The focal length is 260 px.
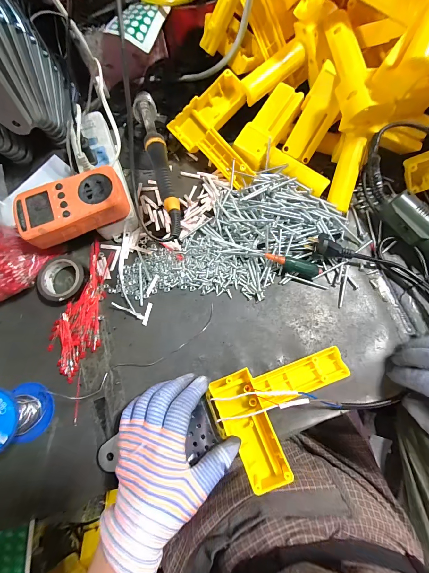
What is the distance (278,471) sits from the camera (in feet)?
0.889

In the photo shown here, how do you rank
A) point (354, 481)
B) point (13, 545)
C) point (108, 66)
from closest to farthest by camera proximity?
point (13, 545), point (354, 481), point (108, 66)

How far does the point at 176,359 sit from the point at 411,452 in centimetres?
93.9

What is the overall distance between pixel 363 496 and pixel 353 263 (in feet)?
1.003

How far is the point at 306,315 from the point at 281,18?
0.393 m

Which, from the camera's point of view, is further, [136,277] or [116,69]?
[116,69]

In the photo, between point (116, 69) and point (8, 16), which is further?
point (116, 69)

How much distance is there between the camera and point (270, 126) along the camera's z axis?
14.21 inches

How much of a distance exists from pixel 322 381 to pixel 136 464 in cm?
19.7

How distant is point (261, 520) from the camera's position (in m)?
0.290

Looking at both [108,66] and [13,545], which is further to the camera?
[108,66]

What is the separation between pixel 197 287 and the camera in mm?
339

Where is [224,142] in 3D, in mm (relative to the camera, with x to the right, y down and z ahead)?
(14, -208, 370)

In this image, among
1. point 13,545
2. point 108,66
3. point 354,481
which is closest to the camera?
point 13,545

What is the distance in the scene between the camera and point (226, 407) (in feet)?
0.968

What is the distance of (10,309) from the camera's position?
338mm

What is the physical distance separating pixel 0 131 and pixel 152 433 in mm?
443

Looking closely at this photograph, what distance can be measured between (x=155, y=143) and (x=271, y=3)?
0.785 feet

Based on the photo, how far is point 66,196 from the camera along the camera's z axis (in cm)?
31.0

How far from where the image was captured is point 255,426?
28.3cm

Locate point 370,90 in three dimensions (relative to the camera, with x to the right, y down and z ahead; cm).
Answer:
(17.8, -22.4, 29.2)

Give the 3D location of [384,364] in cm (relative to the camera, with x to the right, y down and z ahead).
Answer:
(20.4, 9.4, 30.7)

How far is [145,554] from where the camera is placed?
0.209 metres
